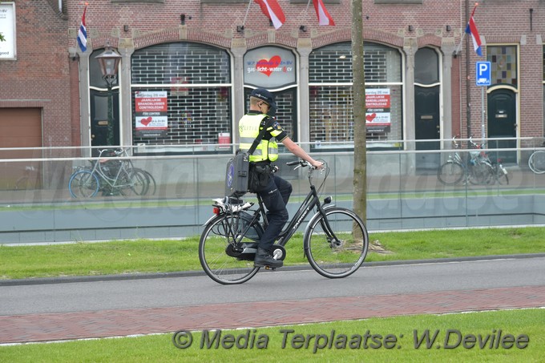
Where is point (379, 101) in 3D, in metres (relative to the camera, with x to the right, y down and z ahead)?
(3.41, -2.56, 31.08)

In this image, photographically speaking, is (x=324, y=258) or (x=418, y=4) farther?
(x=418, y=4)

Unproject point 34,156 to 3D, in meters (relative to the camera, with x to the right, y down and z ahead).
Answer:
(-5.98, -0.62, 24.45)

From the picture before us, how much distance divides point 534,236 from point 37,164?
749 centimetres

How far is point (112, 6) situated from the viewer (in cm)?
2919

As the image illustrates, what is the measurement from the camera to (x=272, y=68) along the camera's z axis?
30297mm

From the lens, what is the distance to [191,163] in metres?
15.1

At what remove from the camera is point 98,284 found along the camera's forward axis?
1084 cm

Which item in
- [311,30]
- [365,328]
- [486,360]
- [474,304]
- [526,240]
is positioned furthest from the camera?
[311,30]

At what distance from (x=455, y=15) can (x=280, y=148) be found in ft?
33.5

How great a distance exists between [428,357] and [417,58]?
2640cm

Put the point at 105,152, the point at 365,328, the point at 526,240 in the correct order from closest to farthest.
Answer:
1. the point at 365,328
2. the point at 526,240
3. the point at 105,152

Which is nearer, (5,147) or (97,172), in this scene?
(97,172)

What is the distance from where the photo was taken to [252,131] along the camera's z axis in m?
9.68

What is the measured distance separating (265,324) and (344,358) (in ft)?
5.84

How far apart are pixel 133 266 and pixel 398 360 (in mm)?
6591

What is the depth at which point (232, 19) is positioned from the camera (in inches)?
1174

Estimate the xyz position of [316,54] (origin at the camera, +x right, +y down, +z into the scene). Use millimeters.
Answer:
(1393, -3967, 30531)

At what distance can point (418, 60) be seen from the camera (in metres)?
31.3

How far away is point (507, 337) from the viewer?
6.18m

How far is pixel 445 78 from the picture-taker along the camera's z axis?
31234 millimetres

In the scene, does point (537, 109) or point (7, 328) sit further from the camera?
point (537, 109)

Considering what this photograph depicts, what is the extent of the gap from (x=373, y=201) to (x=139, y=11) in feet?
51.4
